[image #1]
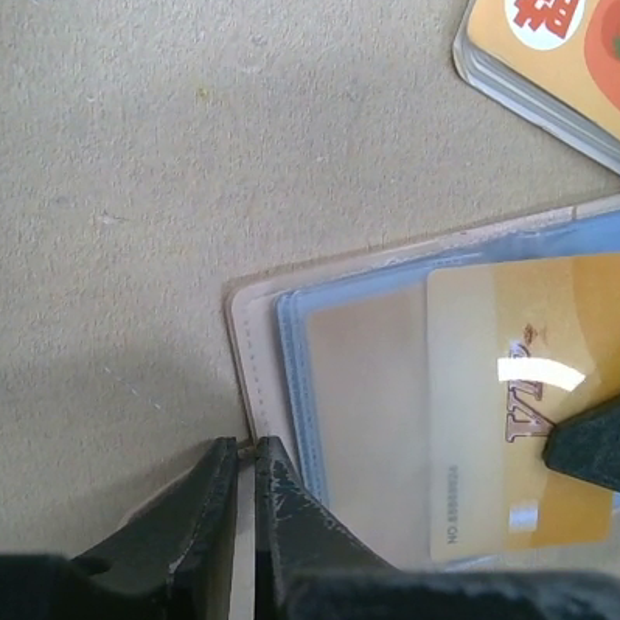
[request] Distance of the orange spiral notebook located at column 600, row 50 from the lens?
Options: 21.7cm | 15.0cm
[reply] 15.0cm
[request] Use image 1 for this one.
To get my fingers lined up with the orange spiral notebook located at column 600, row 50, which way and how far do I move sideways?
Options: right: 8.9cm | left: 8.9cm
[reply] right: 8.9cm
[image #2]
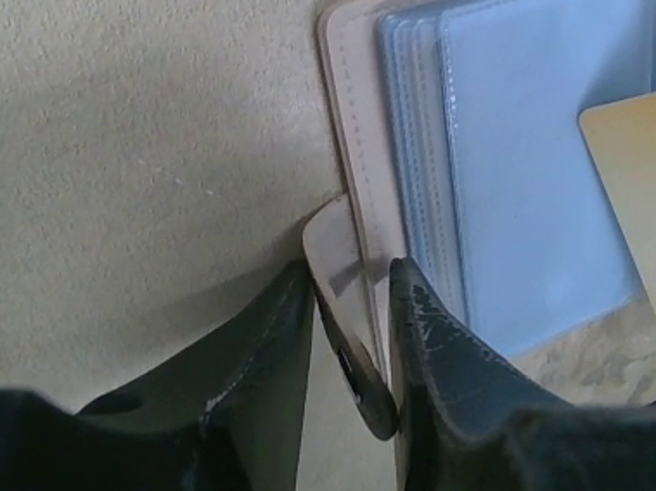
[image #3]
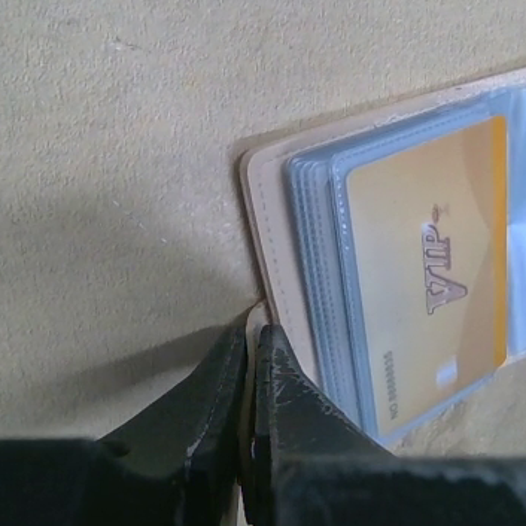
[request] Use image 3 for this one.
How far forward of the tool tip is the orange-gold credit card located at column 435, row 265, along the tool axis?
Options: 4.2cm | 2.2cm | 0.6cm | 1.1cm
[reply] 2.2cm
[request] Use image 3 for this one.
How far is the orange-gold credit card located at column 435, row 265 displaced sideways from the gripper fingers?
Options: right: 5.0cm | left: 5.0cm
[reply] right: 5.0cm
